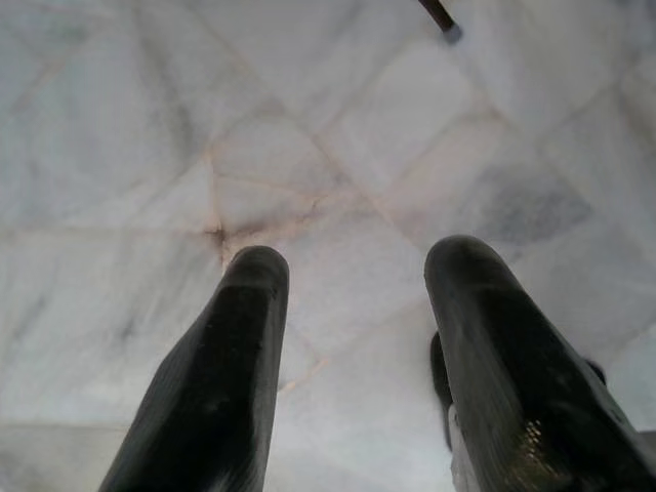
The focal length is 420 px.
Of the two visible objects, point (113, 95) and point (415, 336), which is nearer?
point (415, 336)

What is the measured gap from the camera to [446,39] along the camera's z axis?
689 millimetres

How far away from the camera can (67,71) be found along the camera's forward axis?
31.76 inches

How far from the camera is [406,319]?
2.113ft

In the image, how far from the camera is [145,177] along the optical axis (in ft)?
2.292

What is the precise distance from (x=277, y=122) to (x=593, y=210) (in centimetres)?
52.2

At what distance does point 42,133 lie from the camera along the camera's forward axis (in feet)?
2.553

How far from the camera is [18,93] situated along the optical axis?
2.694ft

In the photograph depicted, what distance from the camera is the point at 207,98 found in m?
0.708

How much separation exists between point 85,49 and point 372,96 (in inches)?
22.73

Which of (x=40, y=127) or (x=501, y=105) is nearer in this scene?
(x=501, y=105)

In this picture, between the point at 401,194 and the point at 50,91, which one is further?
the point at 50,91

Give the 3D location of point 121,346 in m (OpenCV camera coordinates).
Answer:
(-0.341, 0.160, 0.671)

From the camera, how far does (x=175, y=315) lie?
2.195 feet

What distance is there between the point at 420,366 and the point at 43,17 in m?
0.995

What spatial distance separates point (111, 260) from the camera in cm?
68.6

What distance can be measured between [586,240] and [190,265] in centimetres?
62.5

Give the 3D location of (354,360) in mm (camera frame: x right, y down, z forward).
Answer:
(34, 173, 642)

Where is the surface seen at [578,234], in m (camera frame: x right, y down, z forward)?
(0.381, -0.021, 0.641)

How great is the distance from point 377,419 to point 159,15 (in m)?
0.810

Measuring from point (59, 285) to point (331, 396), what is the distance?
484 mm
